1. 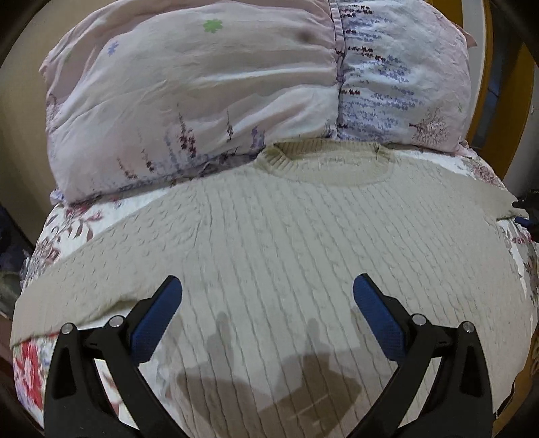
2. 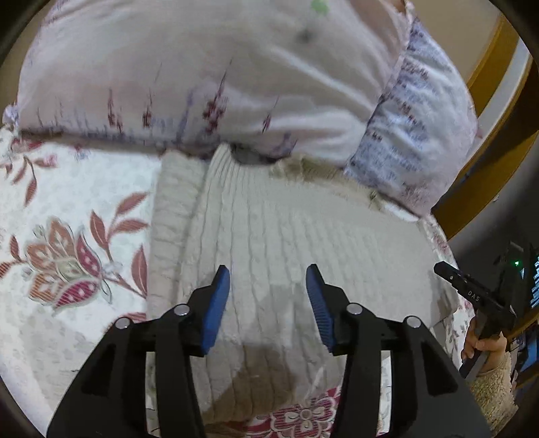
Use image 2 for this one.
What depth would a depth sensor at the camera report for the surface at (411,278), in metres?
Around 0.225 m.
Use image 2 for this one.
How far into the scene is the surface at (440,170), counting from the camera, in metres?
0.347 m from the camera.
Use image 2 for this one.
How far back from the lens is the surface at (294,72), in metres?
Maybe 0.161 m.
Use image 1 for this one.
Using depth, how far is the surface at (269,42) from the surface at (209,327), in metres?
~0.315 m
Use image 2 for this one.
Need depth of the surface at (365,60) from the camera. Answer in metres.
It's about 0.176 m away.
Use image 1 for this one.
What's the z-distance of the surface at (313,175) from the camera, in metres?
I'd estimate 0.272 m.
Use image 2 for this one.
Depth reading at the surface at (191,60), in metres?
The camera is 0.126 m from the surface at (191,60).
